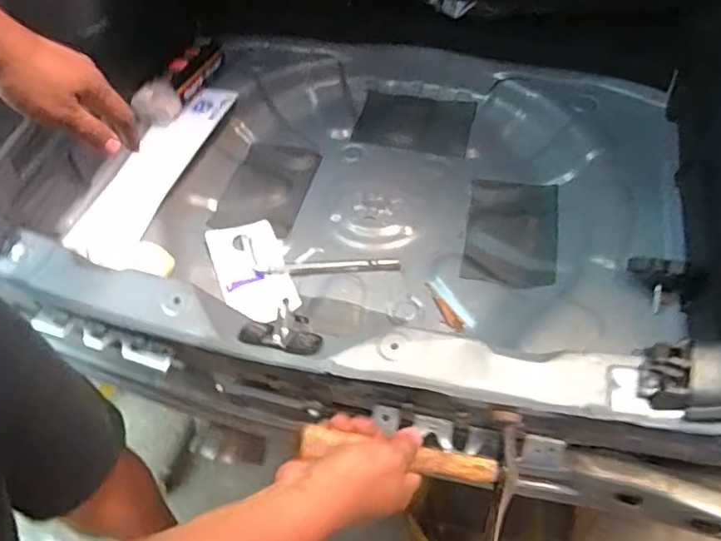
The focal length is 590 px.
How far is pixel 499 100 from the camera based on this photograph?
1129mm

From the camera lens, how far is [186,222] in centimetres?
102.5

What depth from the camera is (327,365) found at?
0.635m

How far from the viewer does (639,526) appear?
107.4cm

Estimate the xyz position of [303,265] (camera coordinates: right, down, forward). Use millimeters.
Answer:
(-95, -8, 968)

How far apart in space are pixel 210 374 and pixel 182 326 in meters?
0.093

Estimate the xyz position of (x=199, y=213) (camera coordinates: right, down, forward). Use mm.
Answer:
(-289, -102, 1042)

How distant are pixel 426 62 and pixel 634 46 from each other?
1.215ft

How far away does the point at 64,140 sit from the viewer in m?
0.933

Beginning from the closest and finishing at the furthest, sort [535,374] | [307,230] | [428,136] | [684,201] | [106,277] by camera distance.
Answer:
[535,374], [106,277], [684,201], [307,230], [428,136]

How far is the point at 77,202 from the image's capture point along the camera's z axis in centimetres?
99.4

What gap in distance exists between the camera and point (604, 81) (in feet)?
3.434

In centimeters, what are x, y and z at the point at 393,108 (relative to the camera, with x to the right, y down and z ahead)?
(6.7, -33.0, 119.9)

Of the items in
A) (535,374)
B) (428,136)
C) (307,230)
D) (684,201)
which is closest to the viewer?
(535,374)

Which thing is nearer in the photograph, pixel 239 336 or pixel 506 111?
pixel 239 336

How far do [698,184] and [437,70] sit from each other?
0.541 m

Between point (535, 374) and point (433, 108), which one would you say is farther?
point (433, 108)

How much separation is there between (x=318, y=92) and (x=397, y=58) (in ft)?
0.569

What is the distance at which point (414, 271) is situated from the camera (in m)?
0.958

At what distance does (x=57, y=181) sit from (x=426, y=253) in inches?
24.35

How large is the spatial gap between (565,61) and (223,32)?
0.687m

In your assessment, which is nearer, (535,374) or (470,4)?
(535,374)

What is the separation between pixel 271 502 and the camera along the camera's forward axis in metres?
0.416
